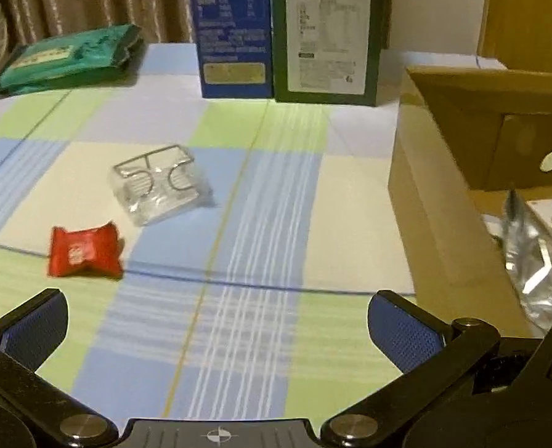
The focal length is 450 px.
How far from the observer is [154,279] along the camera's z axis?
34.2 centimetres

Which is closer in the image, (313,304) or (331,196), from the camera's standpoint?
(313,304)

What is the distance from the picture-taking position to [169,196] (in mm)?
400

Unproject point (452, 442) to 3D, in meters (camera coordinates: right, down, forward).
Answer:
(0.025, 0.030, 0.056)

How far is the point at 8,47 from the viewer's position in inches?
51.40

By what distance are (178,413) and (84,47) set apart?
19.39 inches

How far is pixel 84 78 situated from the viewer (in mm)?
556

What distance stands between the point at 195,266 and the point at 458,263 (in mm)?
199

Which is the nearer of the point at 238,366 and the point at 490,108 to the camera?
the point at 238,366

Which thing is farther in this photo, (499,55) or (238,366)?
(499,55)

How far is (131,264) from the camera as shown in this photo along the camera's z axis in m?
0.353

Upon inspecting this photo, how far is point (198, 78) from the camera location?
56.8 centimetres

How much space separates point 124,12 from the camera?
1.334m

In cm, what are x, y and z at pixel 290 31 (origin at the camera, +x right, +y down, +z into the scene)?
(1.9, -20.2, 45.7)

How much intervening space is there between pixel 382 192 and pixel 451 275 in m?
0.172

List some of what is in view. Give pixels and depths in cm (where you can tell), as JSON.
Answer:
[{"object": "clear plastic tray", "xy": [159, 183]}, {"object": "silver foil pouch", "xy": [534, 263], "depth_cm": 26.8}, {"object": "dark green carton", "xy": [328, 16], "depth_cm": 44.2}, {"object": "small red snack packet", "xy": [85, 250], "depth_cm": 34.0}, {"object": "green wipes pack", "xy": [66, 60], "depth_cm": 53.4}]

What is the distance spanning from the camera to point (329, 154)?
452mm

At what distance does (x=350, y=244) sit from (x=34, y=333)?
0.297 metres
